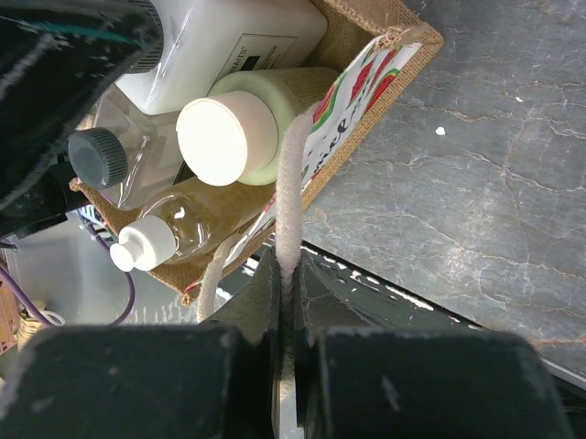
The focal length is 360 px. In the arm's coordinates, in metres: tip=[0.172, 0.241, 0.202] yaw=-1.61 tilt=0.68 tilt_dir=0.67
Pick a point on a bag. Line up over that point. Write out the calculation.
Bag: pixel (377, 41)
Where the gripper would land: (393, 165)
Offset right in the picture ≈ 0.019 m, after correcting for the viewing angle (in raw pixels, the point is left of the landing spot)
Offset up in the picture ≈ 0.085 m
Picture right, in the arm's axes = (cos(yaw), sin(yaw)) = (cos(-1.61), sin(-1.61)) = (-0.039, -0.999)
Picture up, in the arm's axes = (-sin(yaw), cos(yaw)) = (0.999, -0.039)
Move = offset right × picture right + offset up × picture up = 0.019 × (-0.039, -0.999) + 0.085 × (0.999, -0.039) = (0.084, -0.022) m
Goal = tip + move = (0.172, 0.241) + (0.084, -0.022) = (0.256, 0.219) m
Length of the move = √(0.084² + (-0.022)²) = 0.087 m
Already lined up (within 0.02 m)? 0.087 ≥ 0.02, so no
